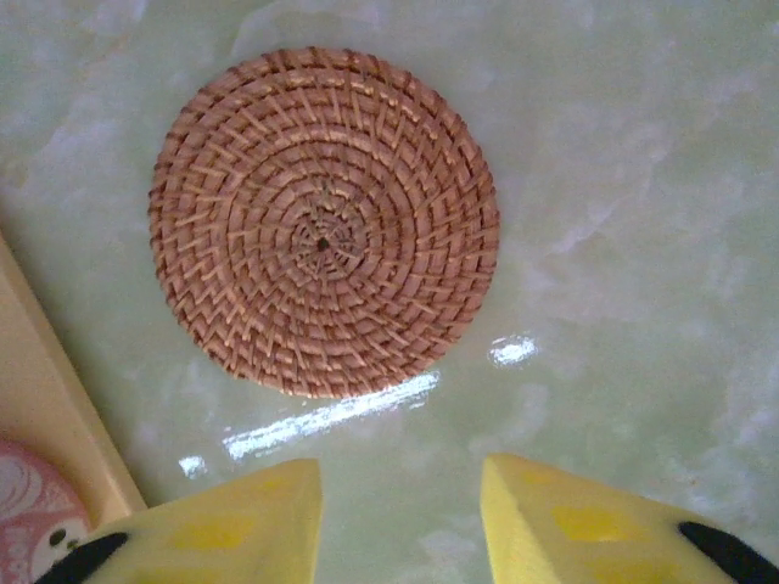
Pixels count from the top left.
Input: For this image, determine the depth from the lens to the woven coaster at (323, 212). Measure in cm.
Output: 14.4
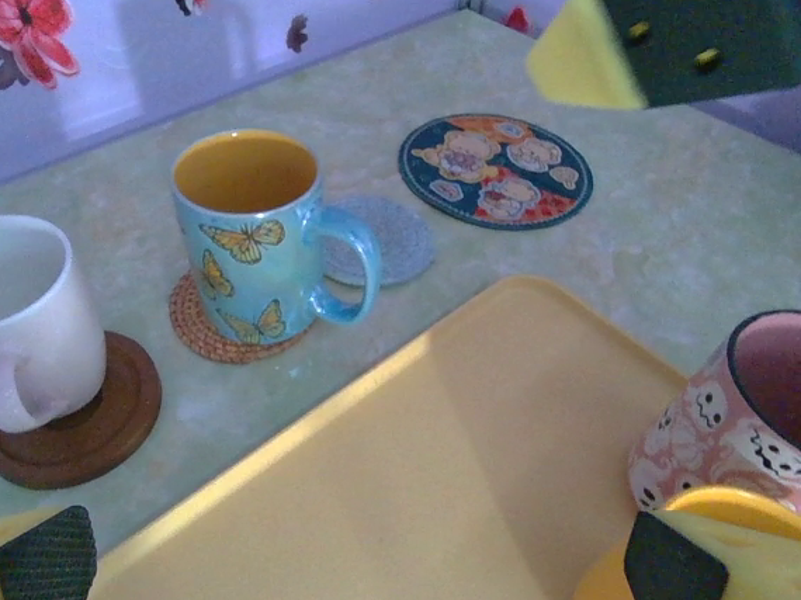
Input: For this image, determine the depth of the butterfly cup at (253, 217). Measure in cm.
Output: 28.7
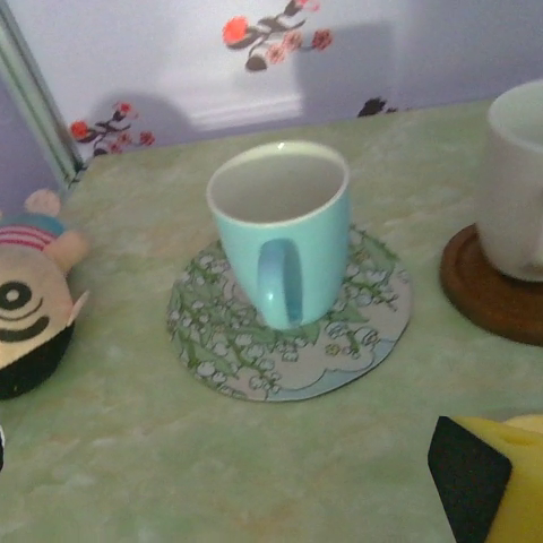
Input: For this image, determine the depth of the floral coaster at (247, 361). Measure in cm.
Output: 29.9
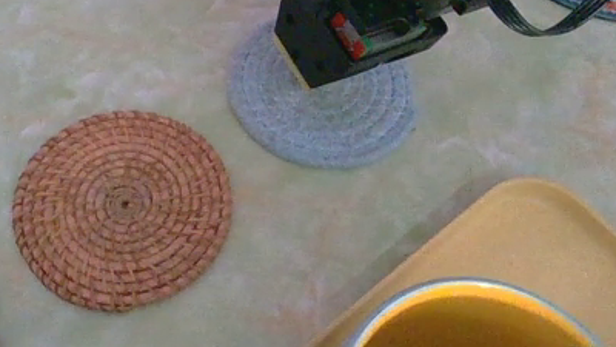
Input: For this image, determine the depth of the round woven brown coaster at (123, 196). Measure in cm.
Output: 30.4
